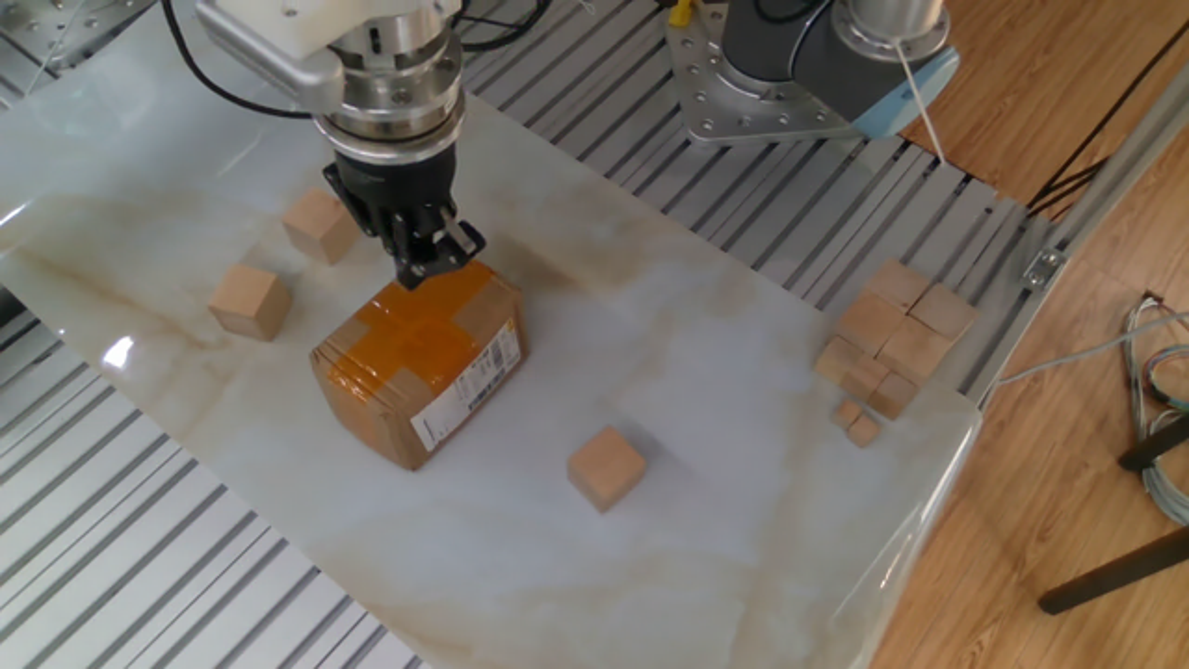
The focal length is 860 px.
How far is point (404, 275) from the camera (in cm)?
64.1
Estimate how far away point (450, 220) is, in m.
0.564
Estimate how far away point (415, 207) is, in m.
0.556
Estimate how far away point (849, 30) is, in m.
0.838
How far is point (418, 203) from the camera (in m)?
0.550
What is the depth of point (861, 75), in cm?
85.7
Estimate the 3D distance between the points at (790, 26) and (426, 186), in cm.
54.3
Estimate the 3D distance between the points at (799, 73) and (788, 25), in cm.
5.2
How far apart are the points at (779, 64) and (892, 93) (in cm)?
14.2
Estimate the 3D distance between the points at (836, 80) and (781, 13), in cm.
9.6
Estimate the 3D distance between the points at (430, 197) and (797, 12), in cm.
54.3
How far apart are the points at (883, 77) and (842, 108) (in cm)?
6.5
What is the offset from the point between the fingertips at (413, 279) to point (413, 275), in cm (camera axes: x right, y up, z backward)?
0.4, 0.1, 2.0
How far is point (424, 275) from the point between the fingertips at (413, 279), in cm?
2.4
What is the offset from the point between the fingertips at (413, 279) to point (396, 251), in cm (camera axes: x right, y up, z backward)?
-0.3, 1.8, 4.1
